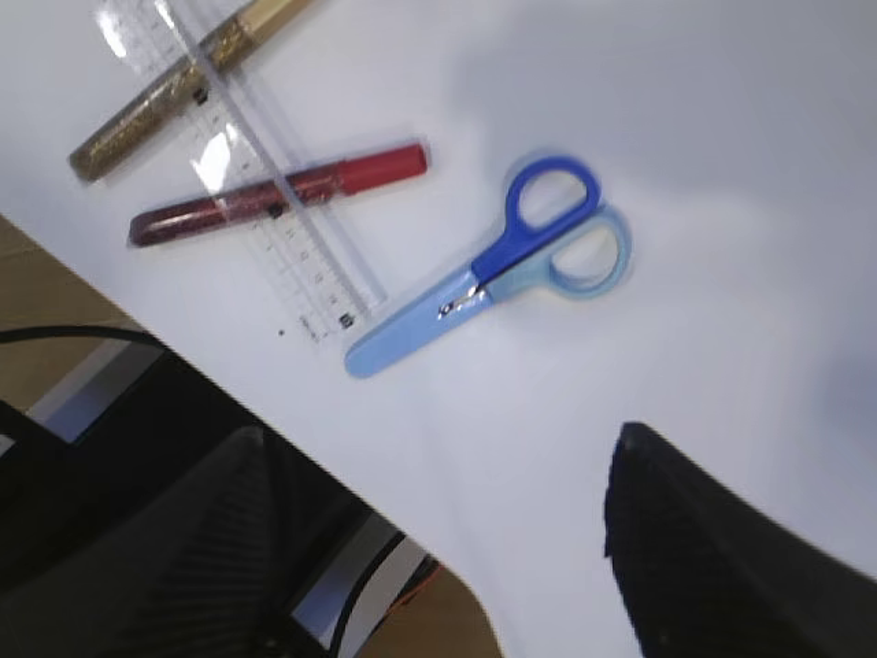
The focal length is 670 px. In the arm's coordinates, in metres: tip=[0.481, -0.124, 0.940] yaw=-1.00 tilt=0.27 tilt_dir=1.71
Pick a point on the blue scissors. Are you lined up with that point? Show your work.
Blue scissors: at (515, 263)
Spot straight below the gripper: (518, 259)
Error right in the image ≈ -0.001 m
Error up in the image ≈ -0.002 m
Image right, in the arm's axes = (cos(yaw), sin(yaw)) = (cos(-1.00), sin(-1.00)) = (0.540, -0.841)
Image up, in the arm's axes = (-sin(yaw), cos(yaw)) = (0.841, 0.540)
Move = error right · image right + error up · image up = -0.001 · (0.540, -0.841) + (-0.002) · (0.841, 0.540) = (-0.002, 0.000) m
New position = tip + move = (0.481, -0.124) + (-0.002, 0.000) = (0.479, -0.124) m
Distance to move = √((-0.002)² + 0.000²) = 0.002 m
Lined up (within 0.02 m)? 0.002 < 0.02, so yes
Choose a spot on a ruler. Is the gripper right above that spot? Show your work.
Ruler: at (324, 281)
Spot straight below the gripper: (518, 259)
Error right in the image ≈ -0.080 m
Error up in the image ≈ -0.015 m
Image right, in the arm's axes = (cos(yaw), sin(yaw)) = (cos(-1.00), sin(-1.00)) = (0.540, -0.841)
Image up, in the arm's axes = (-sin(yaw), cos(yaw)) = (0.841, 0.540)
Move = error right · image right + error up · image up = -0.080 · (0.540, -0.841) + (-0.015) · (0.841, 0.540) = (-0.056, 0.059) m
New position = tip + move = (0.481, -0.124) + (-0.056, 0.059) = (0.425, -0.065) m
Distance to move = √((-0.056)² + 0.059²) = 0.081 m
Lined up (within 0.02 m)? 0.081 ≥ 0.02, so no
